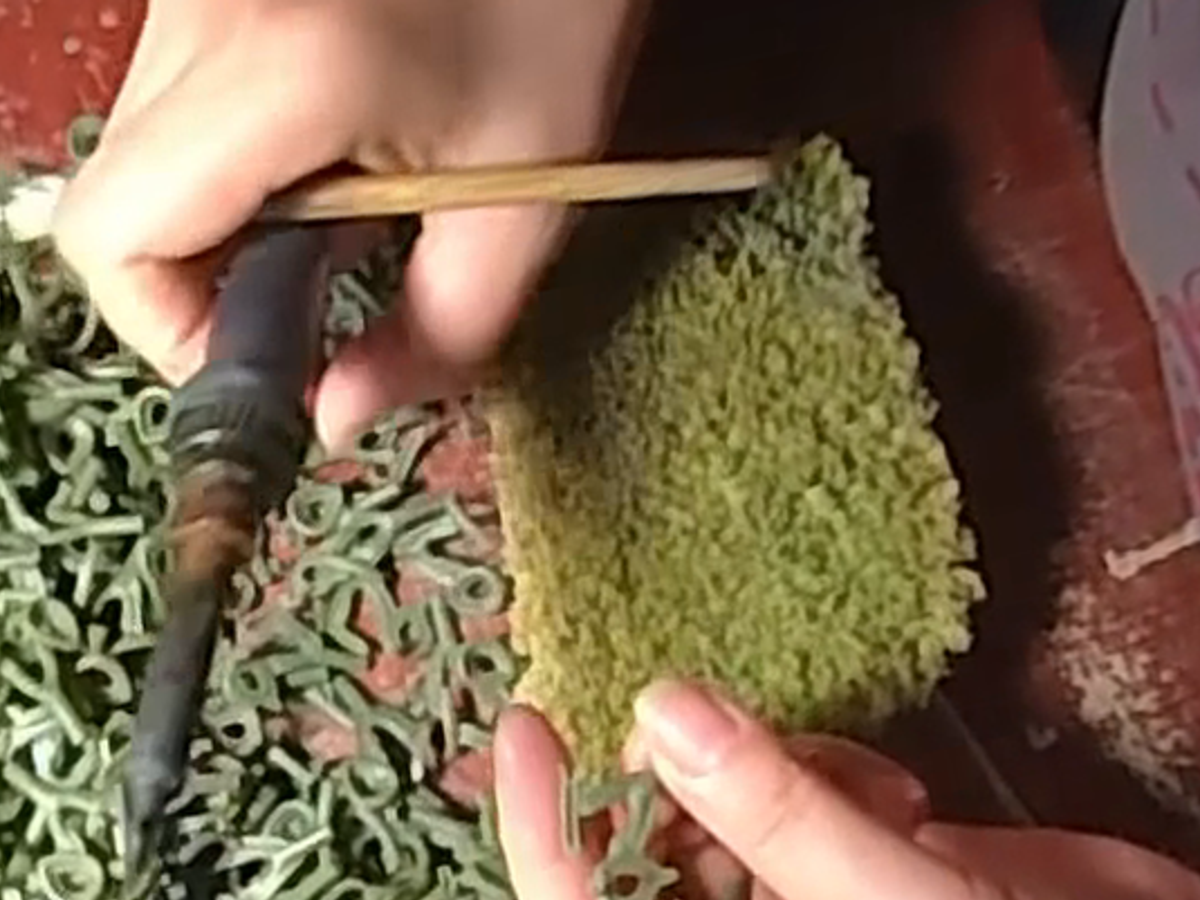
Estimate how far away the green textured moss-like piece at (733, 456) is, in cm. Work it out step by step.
Endpoints: (621, 211), (782, 730)
Actual size ≈ 11.2 cm
Size in pixels = √((782 - 621)² + (730 - 211)²) = 543 px
Focal length ≈ 1700 px
Distance from the camera = focal length × actual size / size in pixels = 1700 × 11.2 / 543 = 35.1 cm
